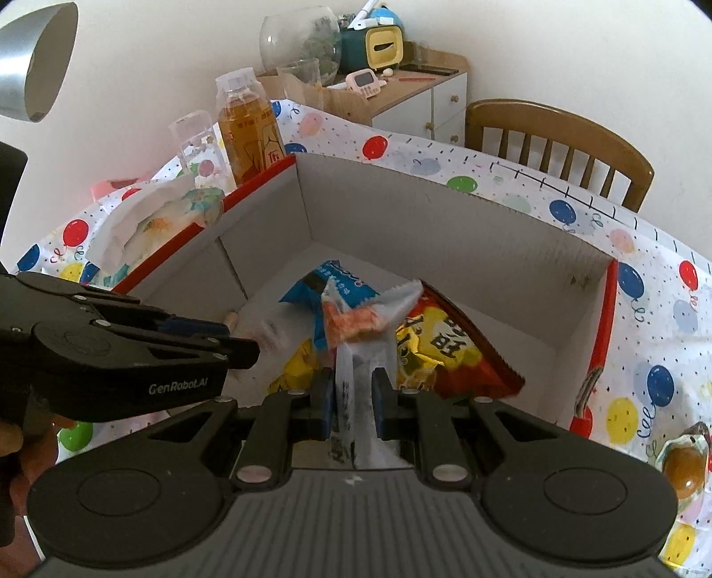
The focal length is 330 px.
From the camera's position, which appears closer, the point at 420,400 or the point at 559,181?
the point at 420,400

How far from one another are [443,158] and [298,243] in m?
0.256

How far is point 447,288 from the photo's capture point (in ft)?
0.894

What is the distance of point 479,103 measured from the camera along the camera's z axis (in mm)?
590

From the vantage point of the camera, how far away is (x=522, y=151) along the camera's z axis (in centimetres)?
64.7

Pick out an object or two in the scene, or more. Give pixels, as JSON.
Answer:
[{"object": "blue snack pack", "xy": [321, 280]}]

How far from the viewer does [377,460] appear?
0.356 ft

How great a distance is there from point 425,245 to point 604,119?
0.930 m

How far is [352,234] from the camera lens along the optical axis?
30.5 centimetres

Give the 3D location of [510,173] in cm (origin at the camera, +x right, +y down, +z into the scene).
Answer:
(21.9, -17.1, 40.2)

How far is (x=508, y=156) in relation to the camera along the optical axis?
678mm

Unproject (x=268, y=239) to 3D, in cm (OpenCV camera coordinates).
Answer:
(-7.7, -5.2, 29.6)

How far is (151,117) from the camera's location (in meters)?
0.506

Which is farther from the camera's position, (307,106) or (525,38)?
(525,38)

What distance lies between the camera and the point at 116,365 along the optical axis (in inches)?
3.22

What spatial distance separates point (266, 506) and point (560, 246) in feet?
0.694

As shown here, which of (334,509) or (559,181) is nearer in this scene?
(334,509)
